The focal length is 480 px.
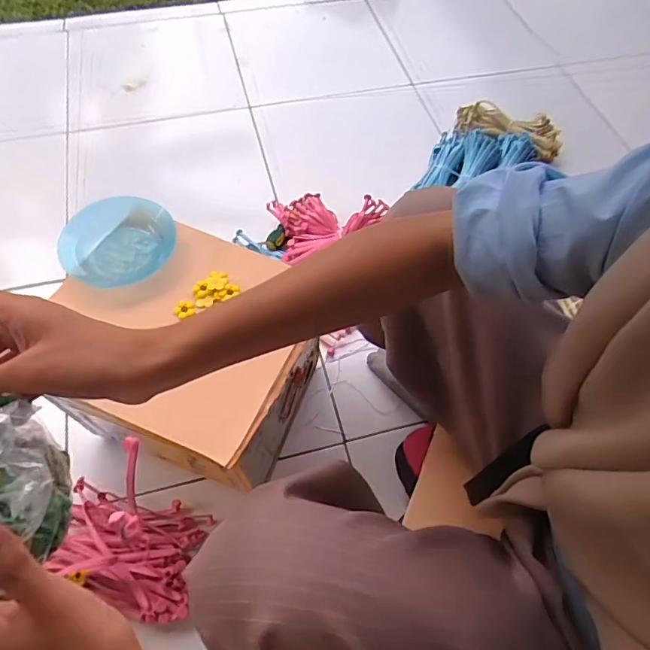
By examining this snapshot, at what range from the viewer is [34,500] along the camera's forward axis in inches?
8.57

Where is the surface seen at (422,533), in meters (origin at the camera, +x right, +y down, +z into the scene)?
(0.072, 0.154, 0.352)

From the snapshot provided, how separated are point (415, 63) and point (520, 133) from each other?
0.61 m

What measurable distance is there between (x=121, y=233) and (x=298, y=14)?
97.1cm

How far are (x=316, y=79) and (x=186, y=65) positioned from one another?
36.4 cm

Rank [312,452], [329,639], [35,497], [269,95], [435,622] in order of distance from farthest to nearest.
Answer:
[269,95]
[312,452]
[435,622]
[329,639]
[35,497]

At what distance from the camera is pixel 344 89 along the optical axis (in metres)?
1.46

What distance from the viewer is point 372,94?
3.572 ft

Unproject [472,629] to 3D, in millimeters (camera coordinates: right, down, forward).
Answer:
(94, 194, 305)

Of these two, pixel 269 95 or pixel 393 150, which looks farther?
pixel 269 95

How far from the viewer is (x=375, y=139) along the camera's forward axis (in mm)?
1220

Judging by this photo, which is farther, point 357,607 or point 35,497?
point 357,607

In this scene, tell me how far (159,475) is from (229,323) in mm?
483

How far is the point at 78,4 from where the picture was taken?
1.61m

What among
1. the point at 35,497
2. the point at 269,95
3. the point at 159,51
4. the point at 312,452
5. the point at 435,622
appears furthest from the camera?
the point at 269,95

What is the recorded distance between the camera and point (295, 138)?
1.17 m

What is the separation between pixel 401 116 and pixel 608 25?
83.9 cm

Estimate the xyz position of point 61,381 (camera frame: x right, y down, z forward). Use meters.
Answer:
(-0.137, 0.029, 0.248)

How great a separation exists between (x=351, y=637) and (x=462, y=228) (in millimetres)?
246

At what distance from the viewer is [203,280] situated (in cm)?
54.3

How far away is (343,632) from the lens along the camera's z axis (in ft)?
0.86

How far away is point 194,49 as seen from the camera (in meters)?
1.24

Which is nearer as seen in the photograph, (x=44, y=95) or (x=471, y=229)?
(x=471, y=229)
